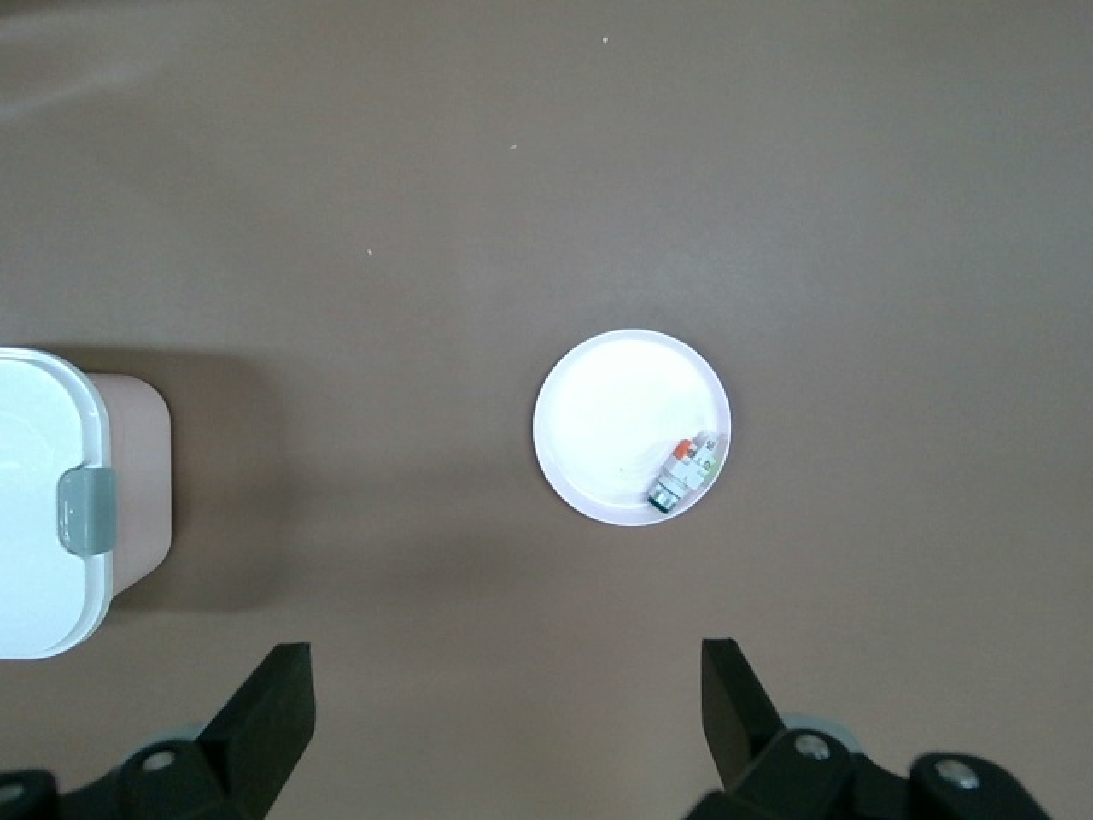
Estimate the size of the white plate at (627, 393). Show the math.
Real size ≈ 18.3 cm
Opposite edges: (533, 427), (730, 427)
Size in the image = 730 − 533 = 197 px
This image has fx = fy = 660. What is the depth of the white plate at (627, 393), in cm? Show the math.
Depth = focal length × real size ÷ size in the image = 660 × 18.3 ÷ 197 = 61.3 cm
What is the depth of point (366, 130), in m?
0.62
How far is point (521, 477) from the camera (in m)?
0.64
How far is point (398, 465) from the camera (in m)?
0.64
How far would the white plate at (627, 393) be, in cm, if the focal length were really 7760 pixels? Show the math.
Depth = focal length × real size ÷ size in the image = 7760 × 18.3 ÷ 197 = 720.9 cm
